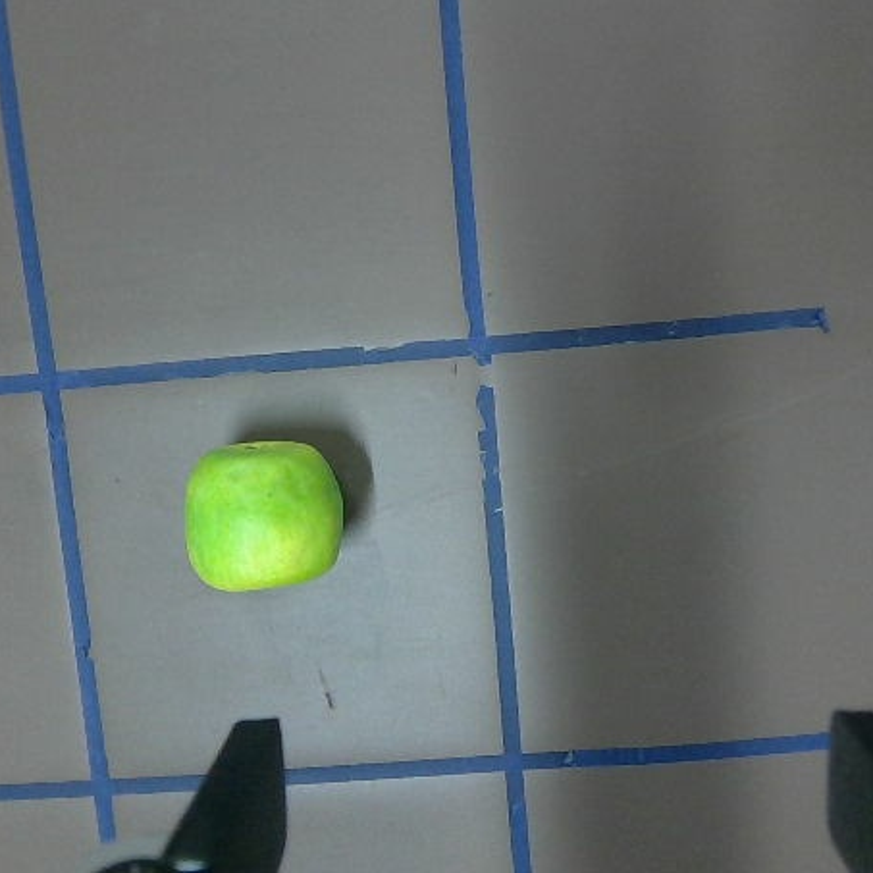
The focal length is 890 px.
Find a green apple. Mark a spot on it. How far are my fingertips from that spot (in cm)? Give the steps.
Where the fingertips would meet: at (550, 734), depth ≈ 16.0 cm
Green apple: at (264, 502), depth ≈ 42.4 cm
Ahead = object depth - fingertip depth = 42.4 - 16.0 = 26.4 cm
Right of the fingertips ≈ -11.5 cm
Down from the fingertips ≈ -1.6 cm
Distance = sqrt(ahead^2 + right^2 + down^2) = sqrt(26.4^2 + (-11.5)^2 + (-1.6)^2) = 28.8 cm
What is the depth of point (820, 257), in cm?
47.2
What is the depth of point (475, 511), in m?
0.494
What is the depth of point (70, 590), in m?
0.507
